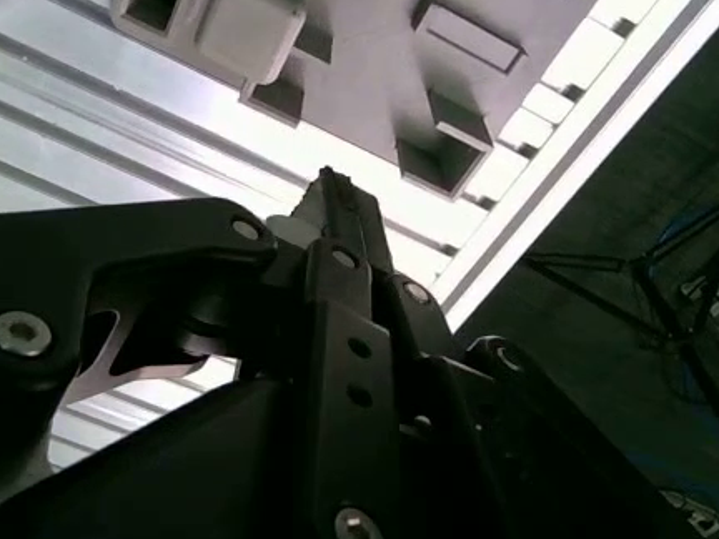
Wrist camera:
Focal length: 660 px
Prompt: Estimate depth: point (317, 205). Use centimeters.
Response: 14.9

Prompt: Tell me the distance between the camera and point (112, 55). Use centimeters.
Response: 34.7

Prompt: How far is point (505, 325) from where the picture was taken? Use centimeters.
Response: 155.0

Prompt: In terms of distance from the camera, does point (273, 20) exceed point (658, 228)?
Response: No.

Prompt: Give the depth of point (190, 343) relative to the camera. Use centimeters.
Response: 10.8

Prompt: Give me the depth of point (496, 103). Use centimeters.
Response: 36.5

Prompt: How far is it from point (273, 20) over to point (190, 343)? Use centimeters.
Response: 12.7

